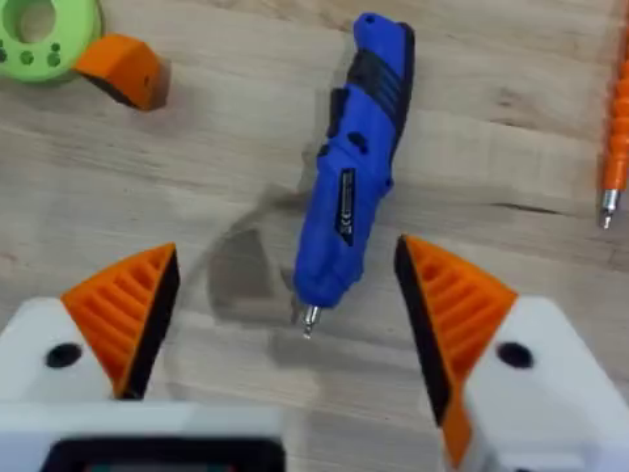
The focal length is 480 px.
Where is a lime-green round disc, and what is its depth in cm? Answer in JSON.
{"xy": [38, 60], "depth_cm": 33.8}
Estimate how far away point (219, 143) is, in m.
0.359
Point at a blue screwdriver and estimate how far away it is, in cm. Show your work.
Position in the image: (370, 104)
Opposite edges: (318, 170), (391, 186)
Apparent size = √((391 - 318)² + (186 - 170)²) = 75 px
Real size ≈ 5.3 cm
Depth = focal length · real size / apparent size = 480 · 5.3 / 75 = 33.9 cm
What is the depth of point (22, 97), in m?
0.358
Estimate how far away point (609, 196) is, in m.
0.351
